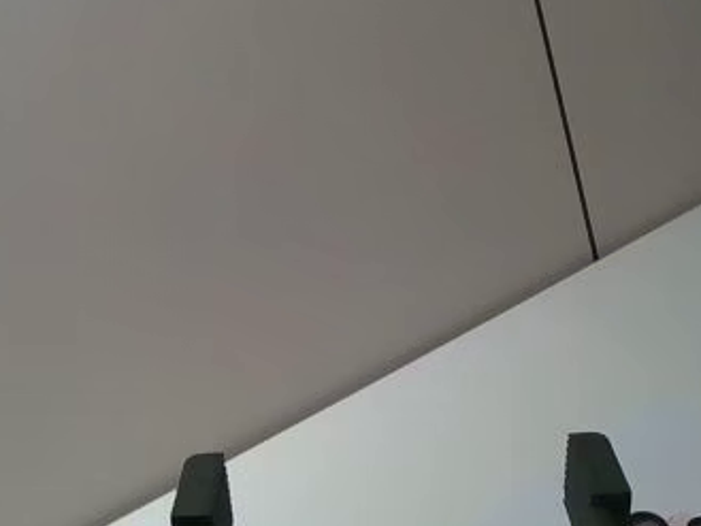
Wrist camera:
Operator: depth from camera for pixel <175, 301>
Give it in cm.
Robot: about 46.0 cm
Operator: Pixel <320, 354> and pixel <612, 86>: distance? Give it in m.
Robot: about 0.275 m
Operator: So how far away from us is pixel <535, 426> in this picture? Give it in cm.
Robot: about 44.0 cm
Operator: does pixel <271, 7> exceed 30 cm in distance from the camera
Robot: yes
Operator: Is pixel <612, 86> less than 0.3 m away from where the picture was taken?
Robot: no
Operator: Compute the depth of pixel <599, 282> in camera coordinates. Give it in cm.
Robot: about 55.9 cm
